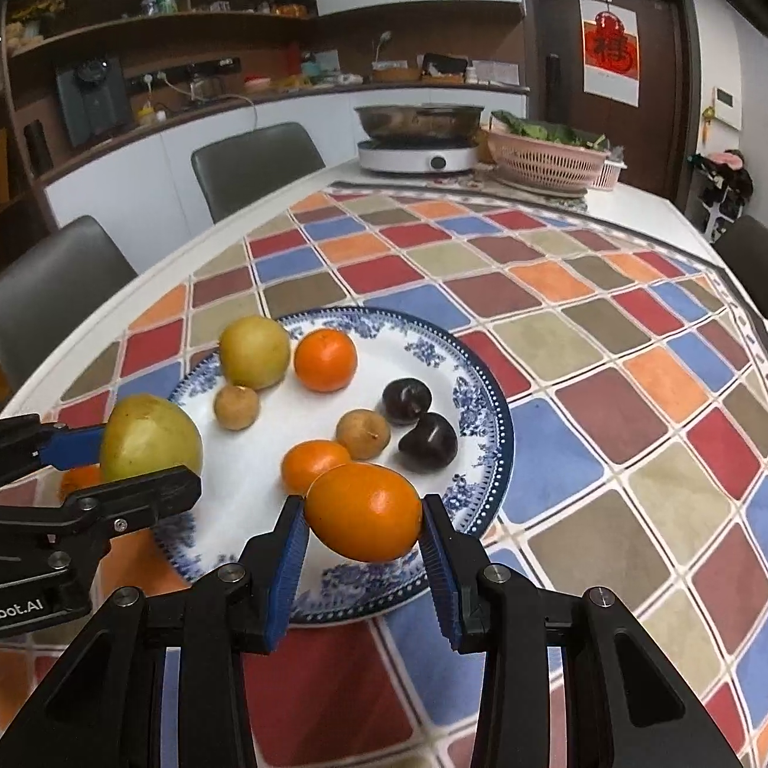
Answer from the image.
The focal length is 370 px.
Q1. Does the orange at 365,510 fit in 0.02 m of space side to side?
A1. no

Q2. How far do you reckon the yellowish fruit at 149,436 is from the fruit plate at 244,494? (Unit: metres) Number only.
A2. 0.075

Q3. The orange at 365,510 and the fruit plate at 244,494: which is further from the camera?
A3. fruit plate

